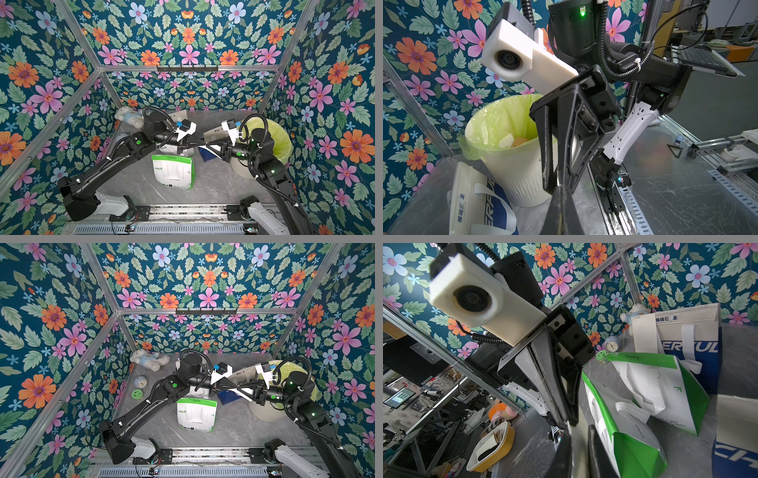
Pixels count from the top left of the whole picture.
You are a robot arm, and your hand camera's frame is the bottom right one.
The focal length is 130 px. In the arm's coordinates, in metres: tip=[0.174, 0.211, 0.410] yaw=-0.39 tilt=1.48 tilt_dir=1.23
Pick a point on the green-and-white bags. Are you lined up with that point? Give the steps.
Green-and-white bags: at (646, 385)
Where the gripper would land, going straight down: (577, 432)
Error right in the picture ≈ 0.076 m
Error up in the picture ≈ 0.180 m
Picture right, in the arm's axes = (cos(yaw), sin(yaw)) = (cos(-0.39), sin(-0.39)) = (0.925, -0.380)
Picture up, in the arm's axes = (-sin(yaw), cos(yaw)) = (0.380, 0.925)
Move = error right · picture right + error up · picture up = 0.076 · (0.925, -0.380) + 0.180 · (0.380, 0.925) = (0.139, 0.138) m
Target = tip + move = (0.174, 0.211) + (0.139, 0.138) = (0.313, 0.349) m
Distance to move = √(0.139² + 0.138²) = 0.196 m
Lined up (within 0.02 m)? 0.196 ≥ 0.02, so no
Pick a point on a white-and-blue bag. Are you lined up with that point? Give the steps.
White-and-blue bag: at (687, 340)
Where the gripper would land, going straight down: (577, 432)
Error right in the picture ≈ 0.211 m
Error up in the picture ≈ 0.251 m
Picture right, in the arm's axes = (cos(yaw), sin(yaw)) = (cos(-0.39), sin(-0.39)) = (0.925, -0.380)
Picture up, in the arm's axes = (-sin(yaw), cos(yaw)) = (0.380, 0.925)
Move = error right · picture right + error up · picture up = 0.211 · (0.925, -0.380) + 0.251 · (0.380, 0.925) = (0.291, 0.152) m
Target = tip + move = (0.174, 0.211) + (0.291, 0.152) = (0.465, 0.363) m
Distance to move = √(0.291² + 0.152²) = 0.328 m
Lined up (within 0.02 m)? 0.328 ≥ 0.02, so no
